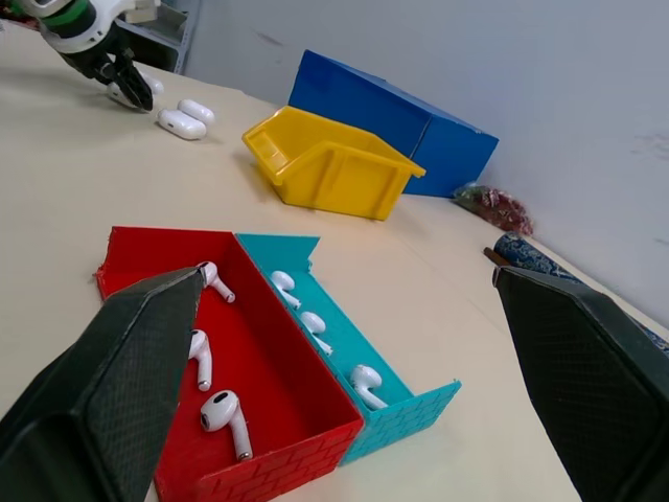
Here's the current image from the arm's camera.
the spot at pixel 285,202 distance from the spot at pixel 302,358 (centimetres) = 25.9
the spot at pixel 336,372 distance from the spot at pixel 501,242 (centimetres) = 45.1
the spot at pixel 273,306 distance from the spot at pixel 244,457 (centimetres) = 8.1
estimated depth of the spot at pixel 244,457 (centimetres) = 17.2
